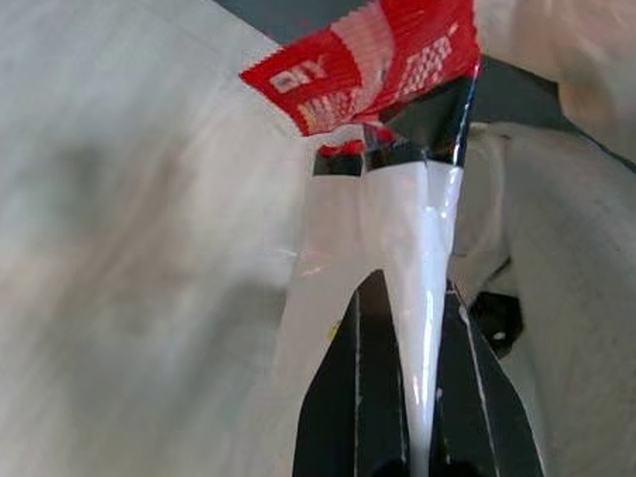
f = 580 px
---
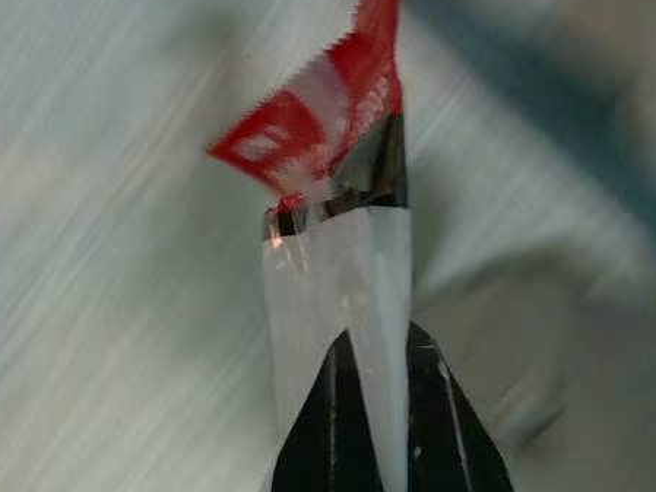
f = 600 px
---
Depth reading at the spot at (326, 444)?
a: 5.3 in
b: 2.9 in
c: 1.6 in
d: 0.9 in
b
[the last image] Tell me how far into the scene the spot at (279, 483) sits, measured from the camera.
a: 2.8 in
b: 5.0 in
a
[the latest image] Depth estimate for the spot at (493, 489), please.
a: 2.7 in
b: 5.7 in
a
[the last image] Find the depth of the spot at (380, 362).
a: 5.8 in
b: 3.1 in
b
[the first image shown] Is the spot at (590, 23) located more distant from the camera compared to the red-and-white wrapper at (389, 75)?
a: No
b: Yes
b
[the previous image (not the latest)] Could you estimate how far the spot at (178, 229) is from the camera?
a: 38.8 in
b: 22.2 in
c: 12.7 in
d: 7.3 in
b
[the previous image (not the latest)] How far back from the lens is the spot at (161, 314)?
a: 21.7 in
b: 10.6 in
a
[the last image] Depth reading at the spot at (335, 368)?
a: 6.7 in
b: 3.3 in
b
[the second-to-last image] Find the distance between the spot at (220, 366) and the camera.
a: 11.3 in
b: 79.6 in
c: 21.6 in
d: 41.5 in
c
